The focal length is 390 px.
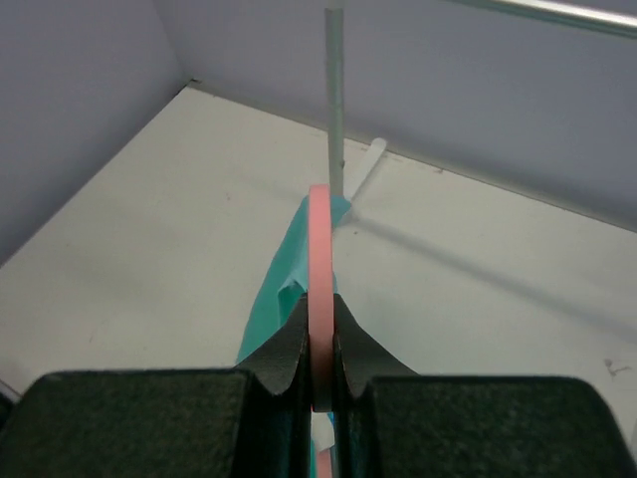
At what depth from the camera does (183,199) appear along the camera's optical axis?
781mm

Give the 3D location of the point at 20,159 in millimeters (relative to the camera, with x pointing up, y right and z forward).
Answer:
(162, -579, 731)

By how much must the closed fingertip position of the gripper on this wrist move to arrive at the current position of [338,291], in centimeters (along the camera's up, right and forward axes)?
(-5.9, 2.2, 50.8)

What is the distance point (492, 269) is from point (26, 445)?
2.288ft

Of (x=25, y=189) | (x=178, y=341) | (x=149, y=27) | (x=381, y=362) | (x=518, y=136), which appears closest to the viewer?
(x=381, y=362)

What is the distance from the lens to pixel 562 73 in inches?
22.38

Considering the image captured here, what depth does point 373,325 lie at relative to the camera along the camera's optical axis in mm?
623

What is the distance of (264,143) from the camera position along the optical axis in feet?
2.772

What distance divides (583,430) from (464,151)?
802 millimetres

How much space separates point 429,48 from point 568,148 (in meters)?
0.290

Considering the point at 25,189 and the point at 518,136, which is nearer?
the point at 518,136

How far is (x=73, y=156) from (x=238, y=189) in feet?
1.214

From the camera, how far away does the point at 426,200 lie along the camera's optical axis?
0.740 m

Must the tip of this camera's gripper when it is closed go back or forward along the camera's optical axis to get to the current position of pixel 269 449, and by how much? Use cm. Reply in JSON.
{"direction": "back", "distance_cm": 9.7}

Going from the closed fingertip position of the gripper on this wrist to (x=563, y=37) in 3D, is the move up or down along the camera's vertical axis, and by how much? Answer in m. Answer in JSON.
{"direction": "up", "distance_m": 0.304}

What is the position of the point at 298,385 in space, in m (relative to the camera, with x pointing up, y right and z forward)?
(-0.025, -0.005, 0.068)

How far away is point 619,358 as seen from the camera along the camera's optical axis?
1.870ft

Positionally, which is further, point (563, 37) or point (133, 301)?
point (133, 301)

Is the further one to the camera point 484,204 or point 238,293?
point 484,204

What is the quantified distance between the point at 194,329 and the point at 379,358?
1.998ft

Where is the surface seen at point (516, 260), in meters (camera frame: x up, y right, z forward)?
(-0.026, 0.323, 0.664)

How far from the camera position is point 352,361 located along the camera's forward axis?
8.4 cm

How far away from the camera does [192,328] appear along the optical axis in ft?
2.101

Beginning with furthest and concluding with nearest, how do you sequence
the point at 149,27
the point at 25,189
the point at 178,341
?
1. the point at 149,27
2. the point at 25,189
3. the point at 178,341

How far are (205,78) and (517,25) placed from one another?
724 mm

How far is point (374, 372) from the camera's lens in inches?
3.02

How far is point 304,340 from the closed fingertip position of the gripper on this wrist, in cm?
5.1
